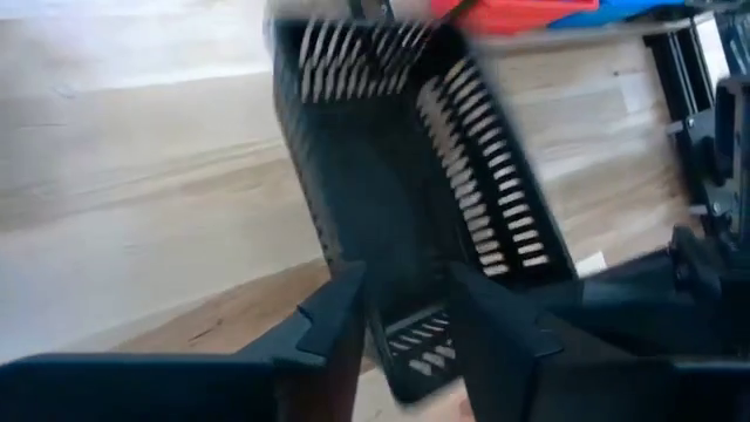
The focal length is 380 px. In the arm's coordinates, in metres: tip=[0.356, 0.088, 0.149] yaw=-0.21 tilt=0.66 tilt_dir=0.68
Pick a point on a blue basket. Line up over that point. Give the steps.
Blue basket: at (602, 18)
Where the gripper would land: (286, 276)
Error right in the picture ~ 0.251 m
Error up in the picture ~ 0.222 m
Picture right, in the arm's axes = (cos(yaw), sin(yaw)) = (cos(-0.21), sin(-0.21)) = (0.978, -0.208)
Picture up, in the arm's axes = (-sin(yaw), cos(yaw)) = (0.208, 0.978)
Move = error right * picture right + error up * picture up = 0.251 * (0.978, -0.208) + 0.222 * (0.208, 0.978) = (0.292, 0.165) m
Target = tip + move = (0.356, 0.088) + (0.292, 0.165) = (0.648, 0.253) m
Length of the move = sqrt(0.292**2 + 0.165**2) = 0.335 m
Lined up to begin with (within 0.02 m)? 0.335 >= 0.02, so no
